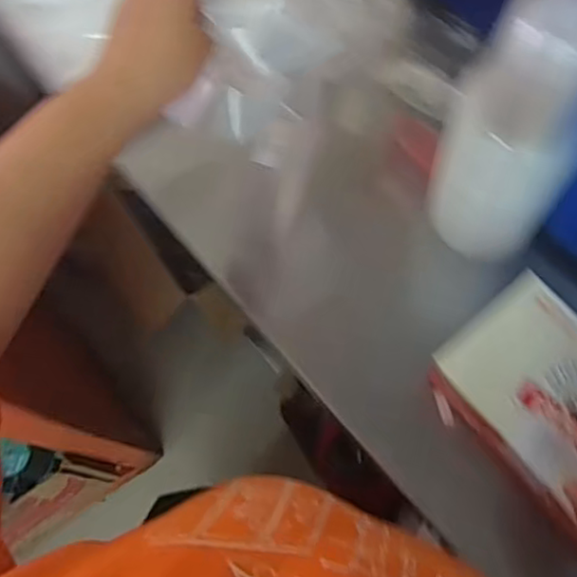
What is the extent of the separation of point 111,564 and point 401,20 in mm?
555

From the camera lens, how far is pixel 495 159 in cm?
44.1

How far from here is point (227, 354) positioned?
1.348 m

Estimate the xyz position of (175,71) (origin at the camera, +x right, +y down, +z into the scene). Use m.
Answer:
(-0.068, -0.136, 0.399)

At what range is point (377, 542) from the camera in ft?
1.057

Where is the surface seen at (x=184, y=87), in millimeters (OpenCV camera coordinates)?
(-64, -128, 407)

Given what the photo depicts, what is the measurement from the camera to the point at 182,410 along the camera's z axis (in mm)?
1361

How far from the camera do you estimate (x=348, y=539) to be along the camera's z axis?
1.038 feet

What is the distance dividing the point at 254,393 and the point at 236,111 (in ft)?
3.303

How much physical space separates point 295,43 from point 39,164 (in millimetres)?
164

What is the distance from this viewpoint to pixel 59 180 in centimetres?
39.0

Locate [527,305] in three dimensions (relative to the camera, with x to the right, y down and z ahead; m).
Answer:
(0.188, 0.011, 0.497)

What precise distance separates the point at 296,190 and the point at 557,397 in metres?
0.255

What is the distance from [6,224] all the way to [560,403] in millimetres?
383

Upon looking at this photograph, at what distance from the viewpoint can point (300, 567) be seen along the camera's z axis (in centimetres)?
29.1

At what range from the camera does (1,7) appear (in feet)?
2.287

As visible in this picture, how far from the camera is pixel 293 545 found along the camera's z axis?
0.303 m

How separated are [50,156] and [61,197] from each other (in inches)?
1.00
